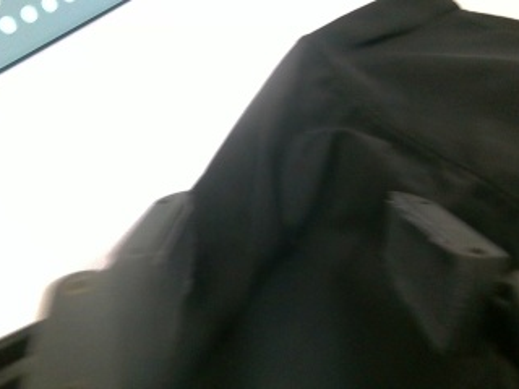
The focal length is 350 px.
Next: the cloth at <334, 162> or pixel <421, 280>, which is closer to the camera?
Options: the cloth at <334, 162> | pixel <421, 280>
Answer:
pixel <421, 280>
Next: pixel <317, 269> or pixel <81, 255>, which is closer to the camera?
Options: pixel <317, 269> | pixel <81, 255>
Answer:
pixel <317, 269>
Next: pixel <252, 307> or pixel <352, 170>, which is closer to the camera?
Options: pixel <252, 307> | pixel <352, 170>
Answer:
pixel <252, 307>
Next: pixel <279, 321> or pixel <330, 116>, which is closer to the camera?
Options: pixel <279, 321> | pixel <330, 116>
Answer:
pixel <279, 321>
